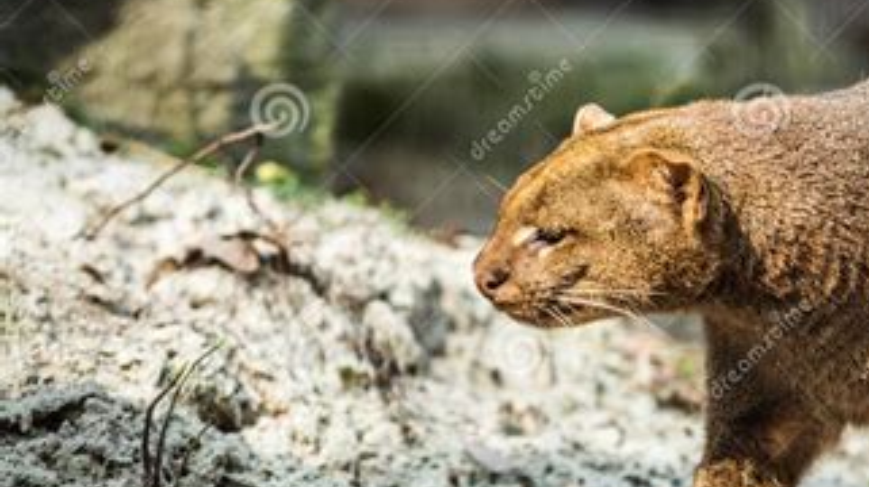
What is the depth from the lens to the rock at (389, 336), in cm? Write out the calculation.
Edges: (368, 302), (410, 373)
Actual size across the view: about 26.5 cm
Apparent size = sqrt((410 - 368)^2 + (373 - 302)^2) = 82 px
Focal length: about 2070 px
Depth = focal length * actual size / apparent size = 2070 * 26.5 / 82 = 669.0 cm
